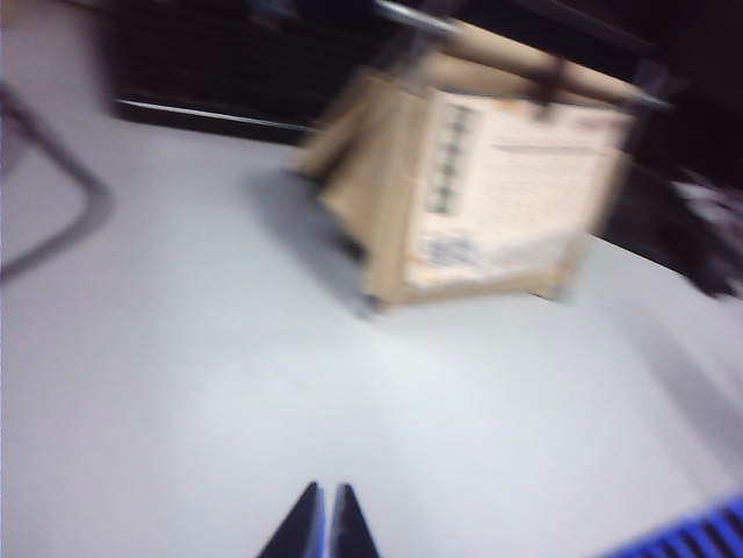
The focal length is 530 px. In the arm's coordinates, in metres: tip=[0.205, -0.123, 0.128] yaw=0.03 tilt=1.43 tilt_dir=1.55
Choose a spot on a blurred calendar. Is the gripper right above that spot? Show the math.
Blurred calendar: at (499, 187)
Spot straight below the gripper: below the image
Error right in the image ≈ 0.099 m
Error up in the image ≈ 0.246 m
Image right, in the arm's axes = (cos(yaw), sin(yaw)) = (cos(0.03), sin(0.03)) = (1.000, 0.030)
Image up, in the arm's axes = (-sin(yaw), cos(yaw)) = (-0.030, 1.000)
Move = error right * image right + error up * image up = 0.099 * (1.000, 0.030) + 0.246 * (-0.030, 1.000) = (0.092, 0.249) m
Target = tip + move = (0.205, -0.123) + (0.092, 0.249) = (0.297, 0.126) m
Distance to move = sqrt(0.092^2 + 0.249^2) = 0.265 m
Lined up (within 0.02 m)? 0.265 >= 0.02, so no
